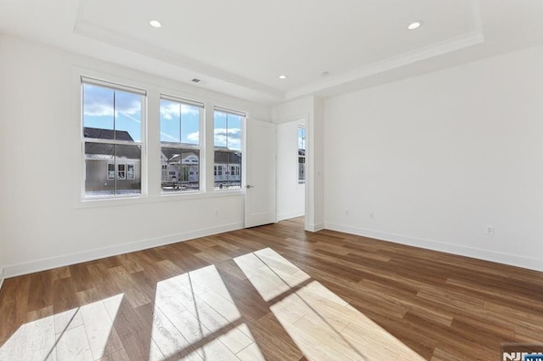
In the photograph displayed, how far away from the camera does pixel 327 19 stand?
2718mm

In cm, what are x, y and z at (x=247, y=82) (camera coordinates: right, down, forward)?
(-44, -181, 453)

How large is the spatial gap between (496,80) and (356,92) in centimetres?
202

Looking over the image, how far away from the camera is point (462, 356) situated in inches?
67.3

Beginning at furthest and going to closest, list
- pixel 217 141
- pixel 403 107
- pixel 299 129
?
pixel 299 129, pixel 217 141, pixel 403 107

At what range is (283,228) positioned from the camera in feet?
17.7

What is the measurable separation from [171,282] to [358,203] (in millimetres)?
3549

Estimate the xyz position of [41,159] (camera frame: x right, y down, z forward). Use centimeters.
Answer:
(-283, -26, 298)

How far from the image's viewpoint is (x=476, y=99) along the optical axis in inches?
139

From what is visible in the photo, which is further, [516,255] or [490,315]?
[516,255]

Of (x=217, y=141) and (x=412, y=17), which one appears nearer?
(x=412, y=17)

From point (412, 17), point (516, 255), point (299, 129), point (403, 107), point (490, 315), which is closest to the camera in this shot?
point (490, 315)

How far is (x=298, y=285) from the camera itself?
8.88 feet

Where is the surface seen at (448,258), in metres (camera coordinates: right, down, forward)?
(2.50, 1.10, 3.58)

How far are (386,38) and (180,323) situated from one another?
384cm

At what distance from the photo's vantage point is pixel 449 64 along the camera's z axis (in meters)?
3.59

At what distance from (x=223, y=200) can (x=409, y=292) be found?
3491 mm

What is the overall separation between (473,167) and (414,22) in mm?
2193

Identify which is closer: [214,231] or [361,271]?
[361,271]

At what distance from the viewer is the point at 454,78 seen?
12.1ft

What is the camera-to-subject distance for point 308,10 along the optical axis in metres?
2.56

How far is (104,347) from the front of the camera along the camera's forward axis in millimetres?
1727

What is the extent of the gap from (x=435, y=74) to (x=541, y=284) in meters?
3.00
